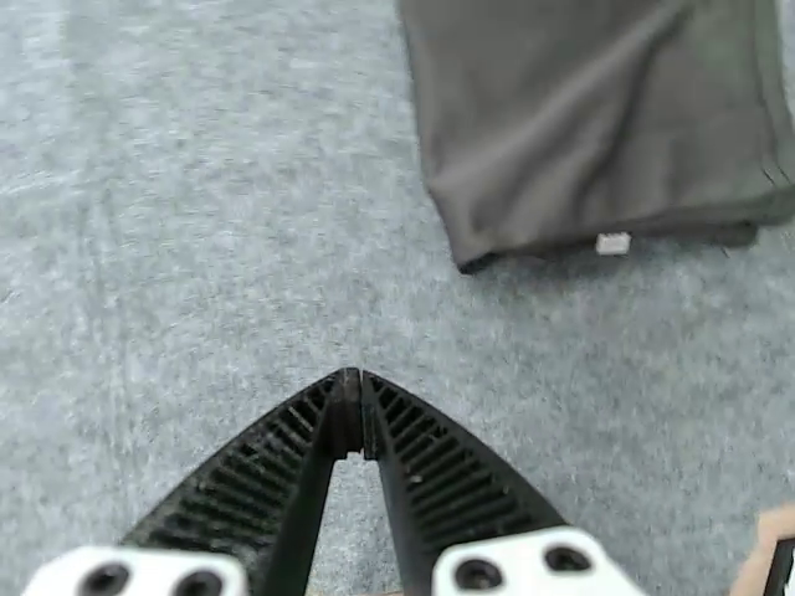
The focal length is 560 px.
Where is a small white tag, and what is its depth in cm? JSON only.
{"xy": [611, 245], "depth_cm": 27.6}
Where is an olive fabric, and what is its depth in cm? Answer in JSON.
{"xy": [578, 121], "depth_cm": 28.0}
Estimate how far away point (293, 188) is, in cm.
28.6
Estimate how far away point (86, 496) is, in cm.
26.2
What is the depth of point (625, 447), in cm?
25.9
